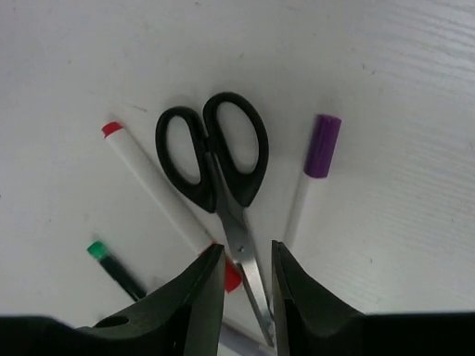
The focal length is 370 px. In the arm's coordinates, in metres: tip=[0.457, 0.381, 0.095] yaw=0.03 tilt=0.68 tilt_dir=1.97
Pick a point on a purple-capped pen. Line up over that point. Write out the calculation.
Purple-capped pen: at (311, 184)
Where the gripper would land: (281, 211)
Error right in the image ≈ 0.017 m
Error up in the image ≈ 0.017 m
Image right, in the arm's axes = (cos(yaw), sin(yaw)) = (cos(0.03), sin(0.03)) = (1.000, 0.030)
Image up, in the arm's axes = (-sin(yaw), cos(yaw)) = (-0.030, 1.000)
Move = error right × image right + error up × image up = 0.017 × (1.000, 0.030) + 0.017 × (-0.030, 1.000) = (0.016, 0.018) m
Goal = tip + move = (0.457, 0.381) + (0.016, 0.018) = (0.473, 0.399) m
Distance to move = √(0.016² + 0.018²) = 0.024 m
Already lined up (within 0.02 m)? 0.024 ≥ 0.02, so no
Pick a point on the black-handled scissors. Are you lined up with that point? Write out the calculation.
Black-handled scissors: at (224, 190)
Where the gripper would land: (281, 211)
Error right in the image ≈ -0.032 m
Error up in the image ≈ 0.011 m
Image right, in the arm's axes = (cos(yaw), sin(yaw)) = (cos(0.03), sin(0.03)) = (1.000, 0.030)
Image up, in the arm's axes = (-sin(yaw), cos(yaw)) = (-0.030, 1.000)
Move = error right × image right + error up × image up = -0.032 × (1.000, 0.030) + 0.011 × (-0.030, 1.000) = (-0.032, 0.010) m
Goal = tip + move = (0.457, 0.381) + (-0.032, 0.010) = (0.425, 0.391) m
Distance to move = √((-0.032)² + 0.010²) = 0.034 m
Lined up (within 0.02 m)? 0.034 ≥ 0.02, so no
